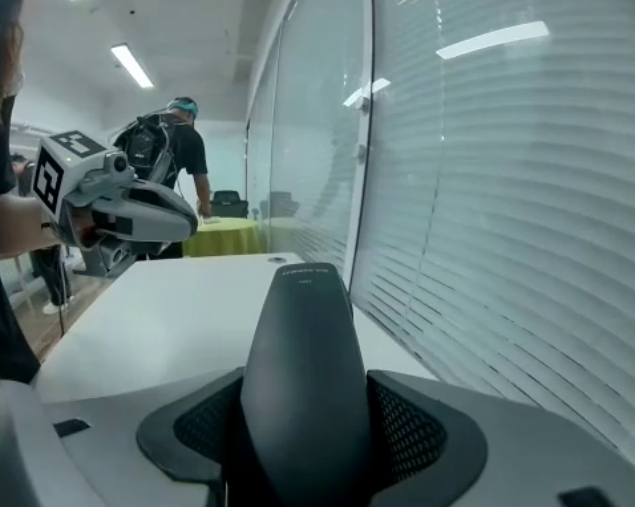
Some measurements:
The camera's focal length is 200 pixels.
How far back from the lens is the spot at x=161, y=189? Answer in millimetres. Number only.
174
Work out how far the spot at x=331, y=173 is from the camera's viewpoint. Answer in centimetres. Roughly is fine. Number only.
55
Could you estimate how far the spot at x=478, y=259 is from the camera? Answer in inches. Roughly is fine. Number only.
9
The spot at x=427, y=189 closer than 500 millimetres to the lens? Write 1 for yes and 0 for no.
1
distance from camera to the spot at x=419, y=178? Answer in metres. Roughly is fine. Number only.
0.30
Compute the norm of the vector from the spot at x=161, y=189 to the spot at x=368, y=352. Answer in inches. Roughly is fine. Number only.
14
